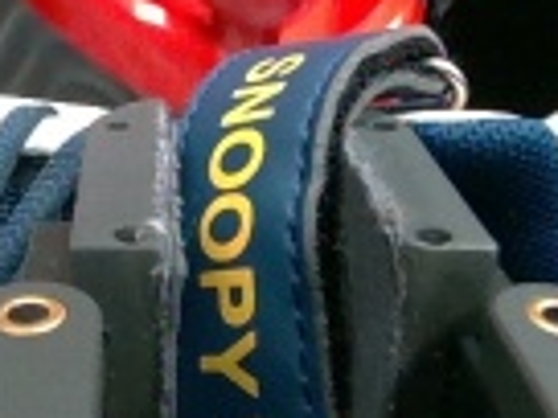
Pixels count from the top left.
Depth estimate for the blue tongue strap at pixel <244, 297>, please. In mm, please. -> 86 mm
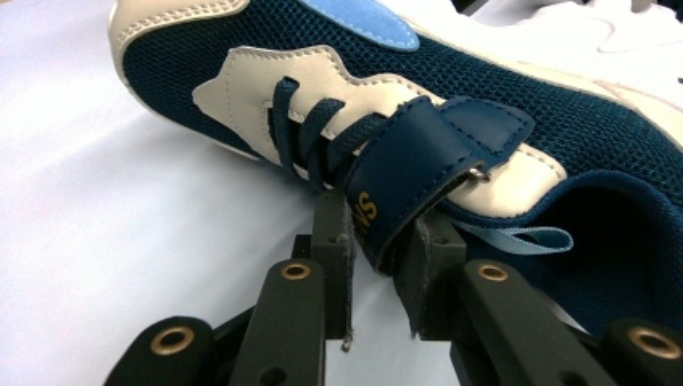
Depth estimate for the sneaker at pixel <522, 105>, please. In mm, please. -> 87 mm
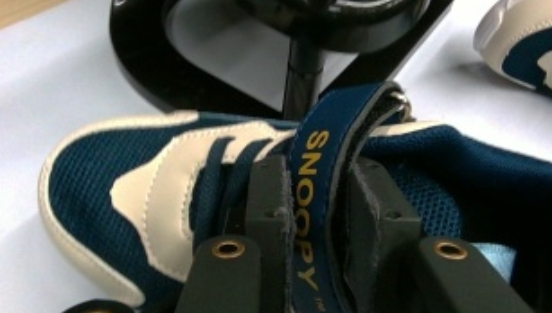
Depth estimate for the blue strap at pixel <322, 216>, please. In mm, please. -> 90 mm
